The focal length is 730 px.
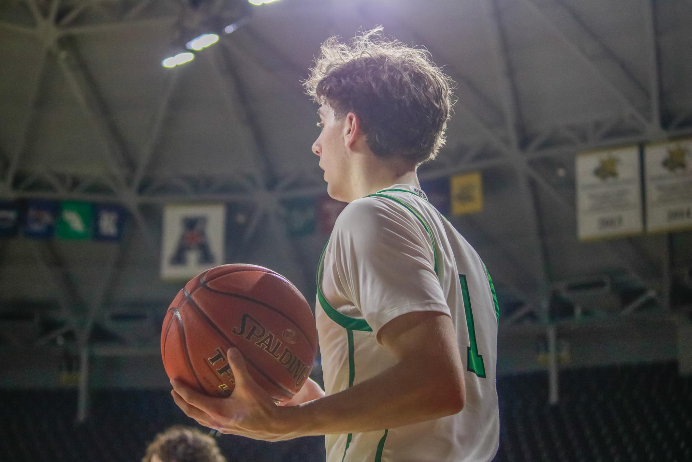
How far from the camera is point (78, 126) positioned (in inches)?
463

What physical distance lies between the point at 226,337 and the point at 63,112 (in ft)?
35.5

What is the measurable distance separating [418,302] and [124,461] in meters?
11.6

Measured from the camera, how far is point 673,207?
882cm

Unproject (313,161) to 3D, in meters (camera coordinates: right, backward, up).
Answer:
(-0.54, -11.89, 1.14)

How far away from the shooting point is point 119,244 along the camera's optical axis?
43.5 feet

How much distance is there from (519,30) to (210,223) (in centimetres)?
588

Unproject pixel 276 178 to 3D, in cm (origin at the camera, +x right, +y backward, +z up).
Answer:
(-117, -1227, 87)

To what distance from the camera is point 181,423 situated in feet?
42.6

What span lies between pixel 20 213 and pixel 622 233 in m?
9.67

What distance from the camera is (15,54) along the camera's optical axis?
1074cm

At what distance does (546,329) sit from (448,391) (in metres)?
11.7

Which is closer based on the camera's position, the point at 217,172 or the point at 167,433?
the point at 167,433

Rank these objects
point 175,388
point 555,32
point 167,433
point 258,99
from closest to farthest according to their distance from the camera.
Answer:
1. point 175,388
2. point 167,433
3. point 555,32
4. point 258,99

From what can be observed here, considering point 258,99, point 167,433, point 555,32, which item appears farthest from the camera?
point 258,99

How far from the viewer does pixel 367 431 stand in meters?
1.43

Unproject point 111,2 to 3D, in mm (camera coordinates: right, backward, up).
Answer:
(-3221, -10023, 3128)

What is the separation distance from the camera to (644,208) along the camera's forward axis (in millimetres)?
9070

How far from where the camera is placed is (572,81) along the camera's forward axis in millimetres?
9602

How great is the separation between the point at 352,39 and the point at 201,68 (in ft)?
29.1

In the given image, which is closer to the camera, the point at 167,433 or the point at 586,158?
the point at 167,433

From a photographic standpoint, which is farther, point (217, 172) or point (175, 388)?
point (217, 172)

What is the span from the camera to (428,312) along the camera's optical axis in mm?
1364
